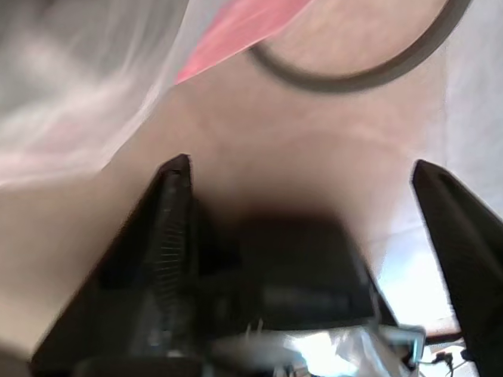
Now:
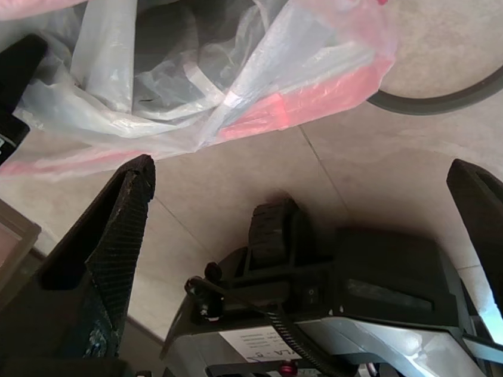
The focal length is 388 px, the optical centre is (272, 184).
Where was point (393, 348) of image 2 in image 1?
[313, 350]
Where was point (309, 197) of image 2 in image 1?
[207, 185]
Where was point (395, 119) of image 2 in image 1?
[304, 98]
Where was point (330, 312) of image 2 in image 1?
[249, 327]
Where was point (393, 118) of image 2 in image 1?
[301, 97]
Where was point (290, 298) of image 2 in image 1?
[197, 316]
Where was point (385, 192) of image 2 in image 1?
[290, 176]
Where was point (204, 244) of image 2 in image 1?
[80, 246]
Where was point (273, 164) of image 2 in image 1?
[163, 150]
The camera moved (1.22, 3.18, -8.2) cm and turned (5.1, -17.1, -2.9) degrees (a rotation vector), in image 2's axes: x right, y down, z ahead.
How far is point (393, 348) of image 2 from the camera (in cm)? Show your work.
In image 1: (313, 350)
Lens distortion: small
Without the rotation = (313, 350) rotated by (-5.1, 17.1, 2.9) degrees = (432, 414)
Disparity in y = 414 - 348 = 66 px
Pixels from centre = 414 - 184 = 230 px
Depth = (focal length · move down - pixels from centre · move ahead) / disparity = (388 · 3.18 - 230 · (-8.2)) / 66 = (1233.84 - (-1886)) / 66 = 3119.84 / 66 = 47.3 cm
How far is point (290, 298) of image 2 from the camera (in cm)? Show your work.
In image 1: (197, 316)
Lens distortion: small
Without the rotation = (197, 316) rotated by (-5.1, 17.1, 2.9) degrees = (306, 353)
Disparity in y = 353 - 298 = 55 px
Pixels from centre = 353 - 184 = 169 px
Depth = (focal length · move down - pixels from centre · move ahead) / disparity = (388 · 3.18 - 169 · (-8.2)) / 55 = (1233.84 - (-1385.8)) / 55 = 2619.64 / 55 = 47.6 cm
